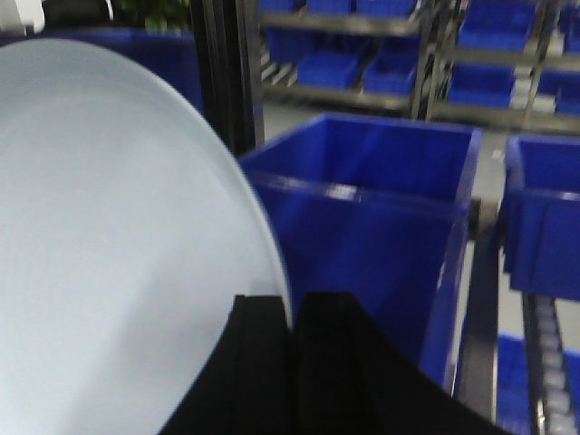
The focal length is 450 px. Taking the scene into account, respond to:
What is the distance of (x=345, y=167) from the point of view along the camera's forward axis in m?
1.009

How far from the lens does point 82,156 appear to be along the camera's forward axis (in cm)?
16.3

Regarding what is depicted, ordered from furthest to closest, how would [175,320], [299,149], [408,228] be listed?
1. [299,149]
2. [408,228]
3. [175,320]

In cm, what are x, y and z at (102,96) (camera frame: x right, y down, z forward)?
(-6.4, -3.6, 15.6)

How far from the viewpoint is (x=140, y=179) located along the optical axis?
0.511 ft

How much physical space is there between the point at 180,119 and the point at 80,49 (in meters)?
0.044

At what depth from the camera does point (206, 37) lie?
80.4cm

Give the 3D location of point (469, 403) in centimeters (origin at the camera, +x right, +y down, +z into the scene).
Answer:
(17.8, 19.9, 45.1)

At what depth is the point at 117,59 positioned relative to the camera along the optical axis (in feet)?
0.474

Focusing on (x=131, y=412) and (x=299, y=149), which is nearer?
(x=131, y=412)

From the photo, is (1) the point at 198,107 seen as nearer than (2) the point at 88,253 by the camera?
No

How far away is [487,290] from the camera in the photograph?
630mm

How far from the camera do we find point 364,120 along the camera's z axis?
1.017 m

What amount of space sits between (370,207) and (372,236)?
0.036 meters

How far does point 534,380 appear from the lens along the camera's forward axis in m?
0.530

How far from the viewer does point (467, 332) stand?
1.790 feet

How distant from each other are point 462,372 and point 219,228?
0.444 metres

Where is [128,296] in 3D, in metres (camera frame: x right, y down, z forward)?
(-0.058, 0.034, 0.165)

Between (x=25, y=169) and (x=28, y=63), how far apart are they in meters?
0.038

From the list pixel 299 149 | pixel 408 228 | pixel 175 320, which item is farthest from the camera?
pixel 299 149

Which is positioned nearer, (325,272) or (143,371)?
(143,371)

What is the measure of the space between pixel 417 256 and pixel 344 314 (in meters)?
0.447

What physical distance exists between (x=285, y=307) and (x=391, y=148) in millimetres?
877
